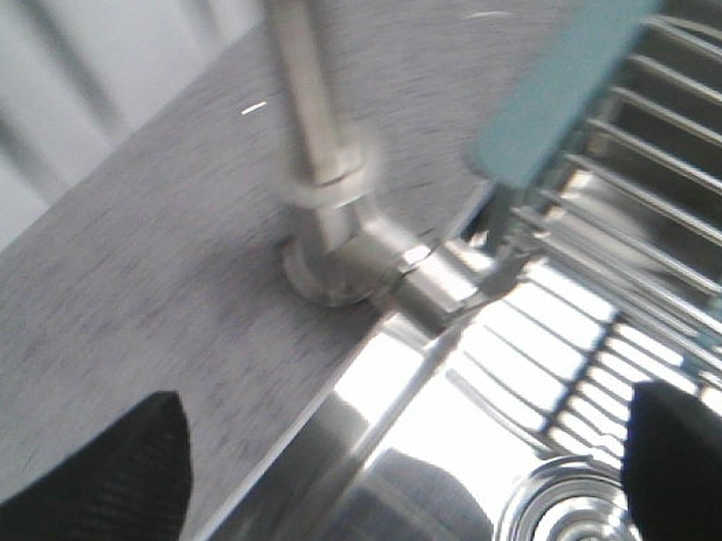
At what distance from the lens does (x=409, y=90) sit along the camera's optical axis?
15.64 inches

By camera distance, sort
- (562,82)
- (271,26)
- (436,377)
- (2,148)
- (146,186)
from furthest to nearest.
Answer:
(436,377)
(562,82)
(146,186)
(2,148)
(271,26)

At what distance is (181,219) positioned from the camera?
35.2 centimetres

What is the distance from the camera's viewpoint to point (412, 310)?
0.29 metres

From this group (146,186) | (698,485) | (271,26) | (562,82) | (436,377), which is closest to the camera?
(698,485)

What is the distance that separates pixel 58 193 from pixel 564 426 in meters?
0.35

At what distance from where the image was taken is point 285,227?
352 mm

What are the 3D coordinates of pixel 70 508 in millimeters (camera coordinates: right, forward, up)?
(-33, 77, -27)

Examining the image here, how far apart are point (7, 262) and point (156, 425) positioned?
0.923 ft

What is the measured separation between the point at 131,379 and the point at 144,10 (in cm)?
17.4

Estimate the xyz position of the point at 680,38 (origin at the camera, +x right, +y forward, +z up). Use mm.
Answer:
(208, 437, 151)

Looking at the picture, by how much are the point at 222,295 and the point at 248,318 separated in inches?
0.72

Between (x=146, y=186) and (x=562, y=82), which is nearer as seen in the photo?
(x=146, y=186)

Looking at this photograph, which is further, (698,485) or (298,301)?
(298,301)

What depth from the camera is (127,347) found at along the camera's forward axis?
32.3 centimetres

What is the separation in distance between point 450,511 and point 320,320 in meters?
0.14

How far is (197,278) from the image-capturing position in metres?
0.34

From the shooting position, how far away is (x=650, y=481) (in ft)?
0.34

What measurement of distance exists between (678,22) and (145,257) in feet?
1.20

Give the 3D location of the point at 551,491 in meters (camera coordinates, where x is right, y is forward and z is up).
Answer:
(0.124, 0.449, -0.144)

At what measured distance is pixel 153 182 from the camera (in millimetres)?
360

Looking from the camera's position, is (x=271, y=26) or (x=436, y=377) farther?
(x=436, y=377)

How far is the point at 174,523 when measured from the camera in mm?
109
